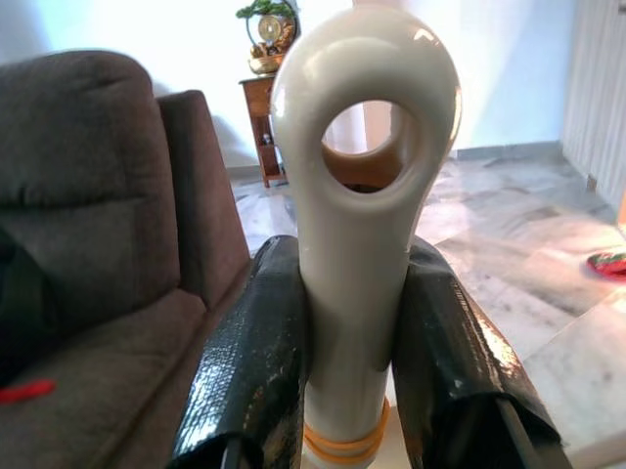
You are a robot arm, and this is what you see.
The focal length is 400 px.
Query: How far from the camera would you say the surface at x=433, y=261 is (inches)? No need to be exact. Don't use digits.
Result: three inches
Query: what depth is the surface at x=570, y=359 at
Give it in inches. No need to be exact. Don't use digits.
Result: forty-one inches
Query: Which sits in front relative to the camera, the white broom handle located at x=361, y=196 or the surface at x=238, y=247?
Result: the white broom handle located at x=361, y=196
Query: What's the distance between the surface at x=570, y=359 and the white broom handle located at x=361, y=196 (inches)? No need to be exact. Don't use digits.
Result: forty-eight inches
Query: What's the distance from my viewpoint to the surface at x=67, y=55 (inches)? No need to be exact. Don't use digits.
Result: twenty-six inches
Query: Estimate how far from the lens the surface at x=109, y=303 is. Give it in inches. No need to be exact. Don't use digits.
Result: twenty-six inches
